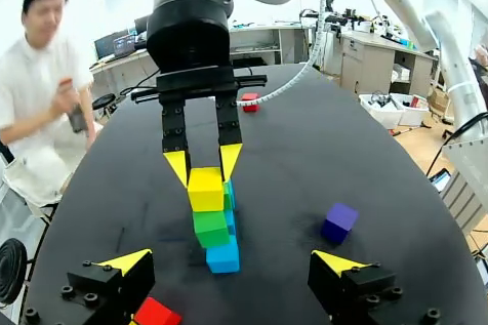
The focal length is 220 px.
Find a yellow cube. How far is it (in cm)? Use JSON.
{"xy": [205, 180], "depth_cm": 19.7}
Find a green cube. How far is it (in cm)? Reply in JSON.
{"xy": [210, 226], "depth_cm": 19.5}
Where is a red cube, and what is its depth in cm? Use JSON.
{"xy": [155, 318], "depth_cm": 16.2}
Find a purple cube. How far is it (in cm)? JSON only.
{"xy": [341, 216], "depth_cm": 21.5}
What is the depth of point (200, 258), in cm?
23.6
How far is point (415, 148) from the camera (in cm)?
137.1
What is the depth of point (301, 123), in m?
0.41
